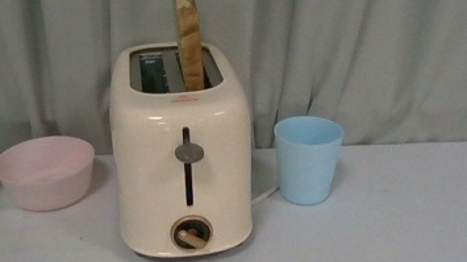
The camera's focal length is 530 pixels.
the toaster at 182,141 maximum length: 8 inches
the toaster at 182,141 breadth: 5 inches
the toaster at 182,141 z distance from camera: 18 inches
